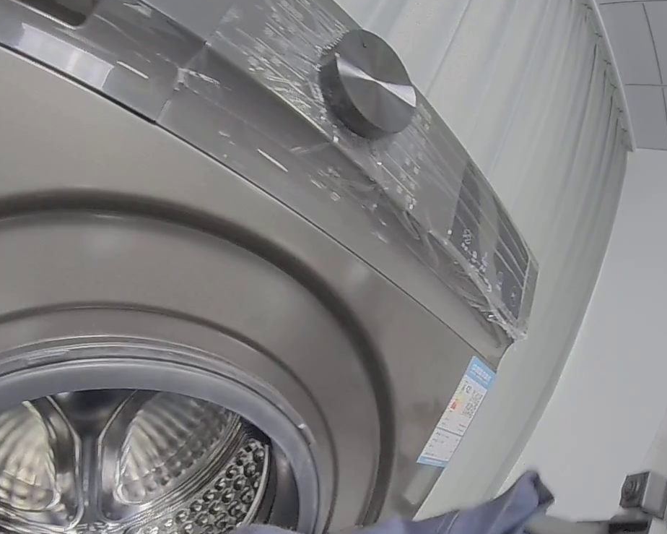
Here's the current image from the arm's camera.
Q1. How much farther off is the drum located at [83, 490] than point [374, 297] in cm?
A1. 14.7 cm

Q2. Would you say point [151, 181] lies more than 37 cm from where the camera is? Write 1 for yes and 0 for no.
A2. 0

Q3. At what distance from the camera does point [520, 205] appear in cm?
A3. 145.0 cm

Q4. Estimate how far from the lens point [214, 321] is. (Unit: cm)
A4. 18.7 cm

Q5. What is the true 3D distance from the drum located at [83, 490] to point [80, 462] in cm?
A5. 5.2 cm

